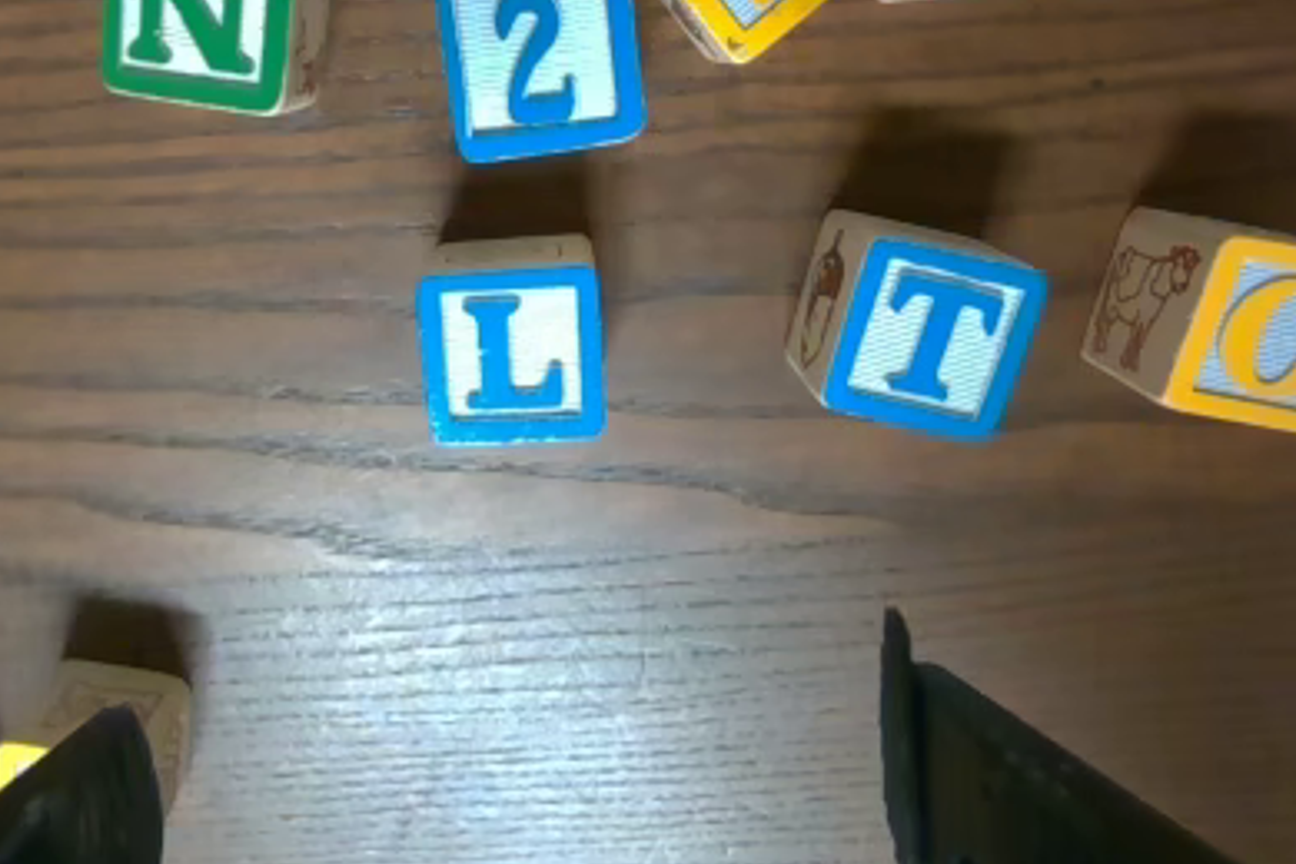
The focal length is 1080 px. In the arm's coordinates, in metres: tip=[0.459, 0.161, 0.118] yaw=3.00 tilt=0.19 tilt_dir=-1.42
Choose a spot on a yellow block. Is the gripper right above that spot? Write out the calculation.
Yellow block: at (1287, 290)
Spot straight below the gripper: (523, 453)
Error right in the picture ≈ 0.121 m
Error up in the picture ≈ 0.031 m
Picture right, in the arm's axes = (cos(yaw), sin(yaw)) = (cos(3.00), sin(3.00)) = (-0.990, 0.141)
Picture up, in the arm's axes = (-sin(yaw), cos(yaw)) = (-0.141, -0.990)
Move = error right × picture right + error up × picture up = 0.121 × (-0.990, 0.141) + 0.031 × (-0.141, -0.990) = (-0.124, -0.014) m
Goal = tip + move = (0.459, 0.161) + (-0.124, -0.014) = (0.335, 0.147) m
Distance to move = √((-0.124)² + (-0.014)²) = 0.125 m
Lined up (within 0.02 m)? 0.125 ≥ 0.02, so no
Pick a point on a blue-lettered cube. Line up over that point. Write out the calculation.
Blue-lettered cube: at (543, 54)
Spot straight below the gripper: (523, 453)
Error right in the picture ≈ 0.002 m
Error up in the picture ≈ 0.066 m
Picture right, in the arm's axes = (cos(yaw), sin(yaw)) = (cos(3.00), sin(3.00)) = (-0.990, 0.141)
Picture up, in the arm's axes = (-sin(yaw), cos(yaw)) = (-0.141, -0.990)
Move = error right × picture right + error up × picture up = 0.002 × (-0.990, 0.141) + 0.066 × (-0.141, -0.990) = (-0.011, -0.065) m
Goal = tip + move = (0.459, 0.161) + (-0.011, -0.065) = (0.448, 0.096) m
Distance to move = √((-0.011)² + (-0.065)²) = 0.066 m
Already lined up (within 0.02 m)? 0.066 ≥ 0.02, so no
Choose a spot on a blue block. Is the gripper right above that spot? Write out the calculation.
Blue block: at (942, 324)
Spot straight below the gripper: (523, 453)
Error right in the picture ≈ 0.067 m
Error up in the picture ≈ 0.025 m
Picture right, in the arm's axes = (cos(yaw), sin(yaw)) = (cos(3.00), sin(3.00)) = (-0.990, 0.141)
Picture up, in the arm's axes = (-sin(yaw), cos(yaw)) = (-0.141, -0.990)
Move = error right × picture right + error up × picture up = 0.067 × (-0.990, 0.141) + 0.025 × (-0.141, -0.990) = (-0.070, -0.015) m
Goal = tip + move = (0.459, 0.161) + (-0.070, -0.015) = (0.389, 0.146) m
Distance to move = √((-0.070)² + (-0.015)²) = 0.072 m
Lined up (within 0.02 m)? 0.072 ≥ 0.02, so no
